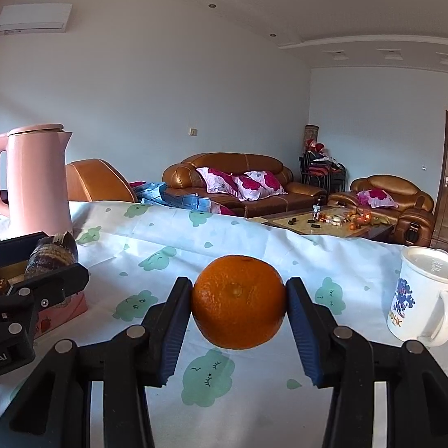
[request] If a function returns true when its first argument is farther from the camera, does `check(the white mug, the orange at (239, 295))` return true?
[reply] Yes
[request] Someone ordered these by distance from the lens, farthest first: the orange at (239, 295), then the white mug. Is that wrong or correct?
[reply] Wrong
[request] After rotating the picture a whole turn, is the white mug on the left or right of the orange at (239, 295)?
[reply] Right
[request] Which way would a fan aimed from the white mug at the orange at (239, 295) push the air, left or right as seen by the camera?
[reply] Left
